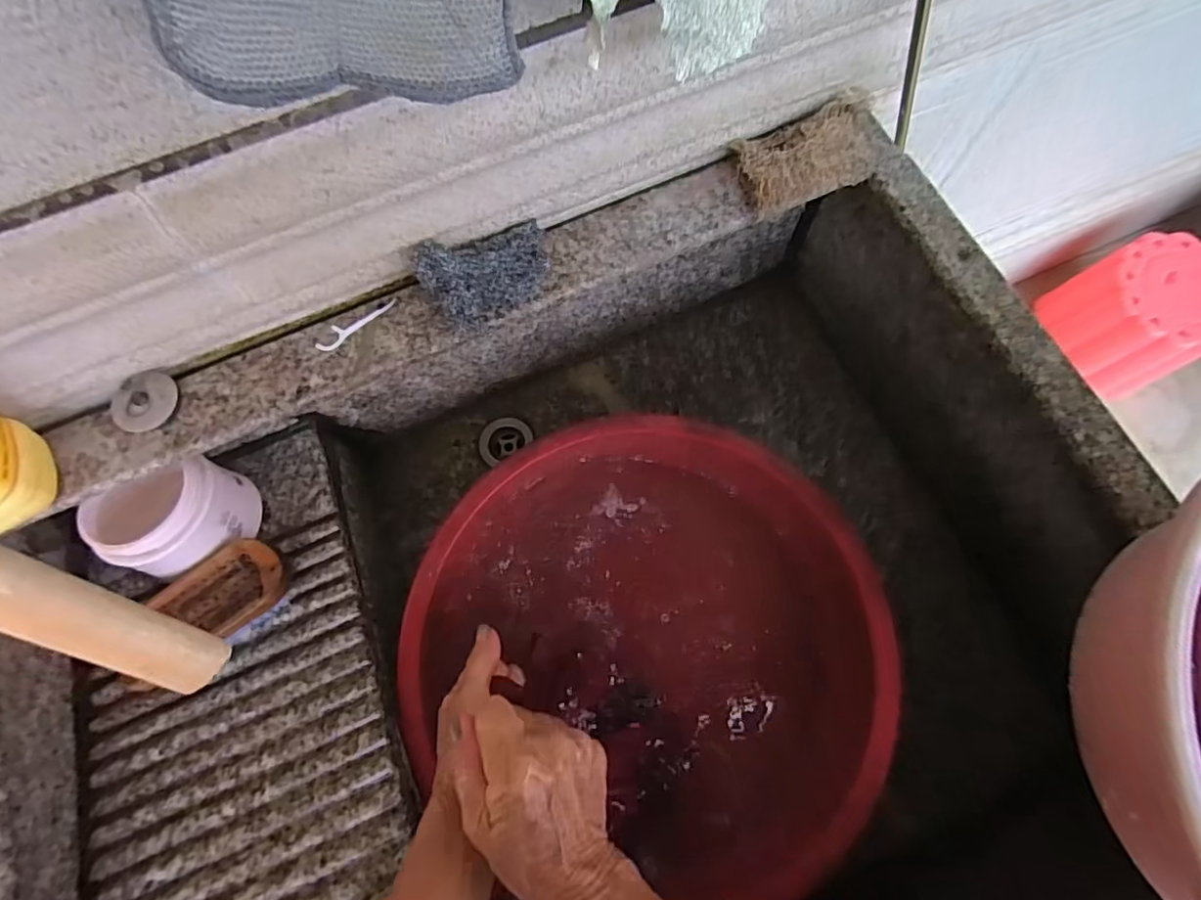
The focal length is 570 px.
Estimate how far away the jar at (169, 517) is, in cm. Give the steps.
Endpoints: (95, 555), (251, 481)
Real size ≈ 13.9 cm
Apparent size = √((251 − 95)² + (555 − 481)²) = 173 px
Depth = focal length × real size / apparent size = 570 × 13.9 / 173 = 45.8 cm
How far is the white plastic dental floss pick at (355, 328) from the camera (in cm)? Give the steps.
Endpoints: (322, 352), (394, 298)
Real size ≈ 6.9 cm
Apparent size = √((394 − 322)² + (352 − 298)²) = 90 px
Depth = focal length × real size / apparent size = 570 × 6.9 / 90 = 43.7 cm
